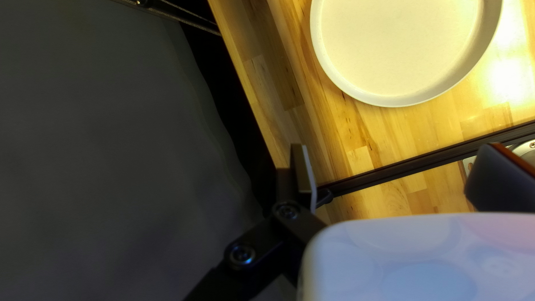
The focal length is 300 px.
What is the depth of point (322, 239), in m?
0.076
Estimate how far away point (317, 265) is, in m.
0.070
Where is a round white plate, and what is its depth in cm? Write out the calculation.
Position in the image: (395, 50)
Edges: (315, 53), (483, 53)
Span in pixels = 483 - 315 = 168 px
Actual span ≈ 22.6 cm
Distance from the camera = focal length * actual span / span in pixels = 300 * 22.6 / 168 = 40.4 cm
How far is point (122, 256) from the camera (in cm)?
35.4
